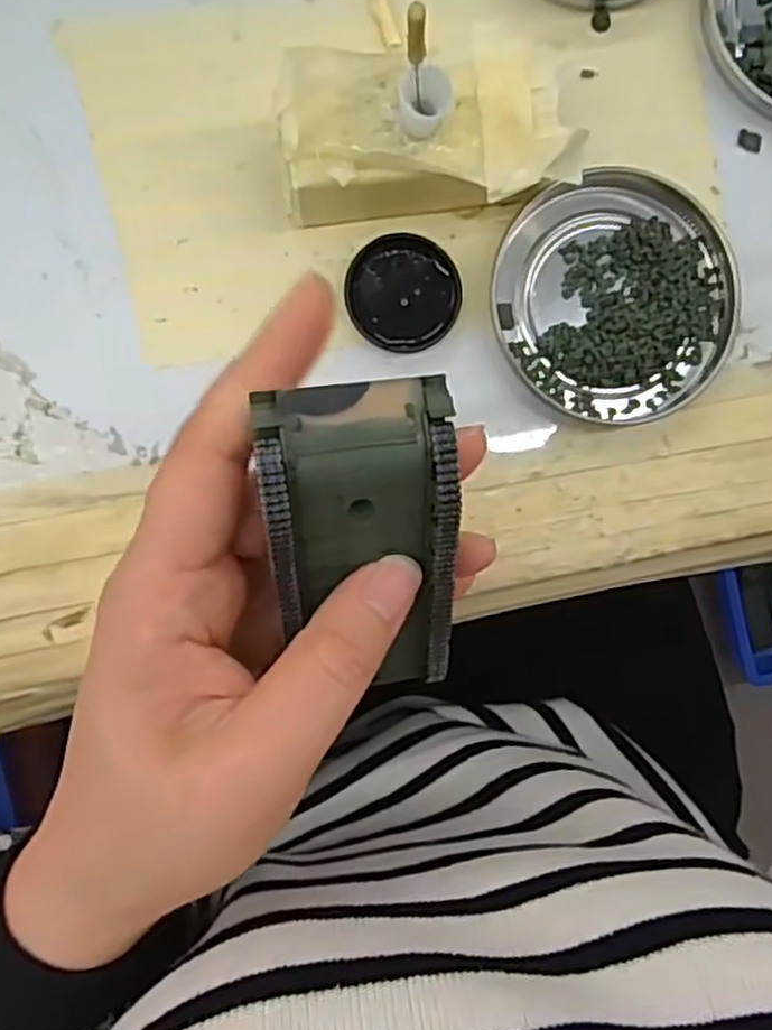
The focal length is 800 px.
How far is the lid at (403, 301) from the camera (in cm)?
25.2
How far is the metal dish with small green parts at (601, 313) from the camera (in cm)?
25.8
